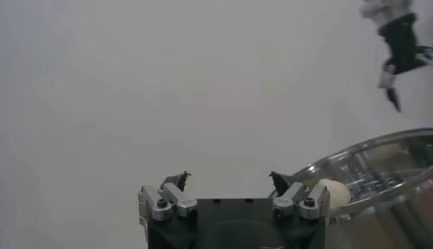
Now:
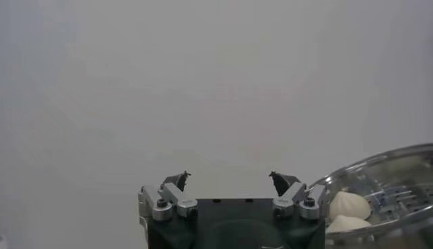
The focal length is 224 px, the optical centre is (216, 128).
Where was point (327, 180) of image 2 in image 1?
[311, 169]
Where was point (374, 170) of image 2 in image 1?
[355, 159]
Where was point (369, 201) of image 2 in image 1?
[350, 189]
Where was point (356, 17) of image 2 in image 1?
[342, 13]
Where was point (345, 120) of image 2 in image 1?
[330, 113]
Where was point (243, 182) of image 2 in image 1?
[229, 173]
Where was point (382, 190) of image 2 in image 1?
[363, 178]
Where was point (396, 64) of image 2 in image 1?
[380, 59]
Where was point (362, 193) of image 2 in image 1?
[344, 180]
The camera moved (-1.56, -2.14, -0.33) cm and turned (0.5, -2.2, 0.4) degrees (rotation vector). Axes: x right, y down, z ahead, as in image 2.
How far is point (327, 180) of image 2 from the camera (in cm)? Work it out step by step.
Match in image 1: (311, 169)
Lens distortion: small
With the camera's turn undone = (311, 169) rotated by (-0.5, 2.2, -0.4) degrees = (322, 171)
Shift in y = 171 - 180 = -9 px, too small to triangulate
Depth by eye: about 49.7 cm
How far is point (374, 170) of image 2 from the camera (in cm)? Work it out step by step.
Match in image 1: (355, 159)
Lens distortion: small
With the camera's turn undone = (355, 159) rotated by (-0.5, 2.2, -0.4) degrees = (368, 161)
Shift in y = 161 - 170 = -9 px, too small to triangulate
Depth by eye: about 46.7 cm
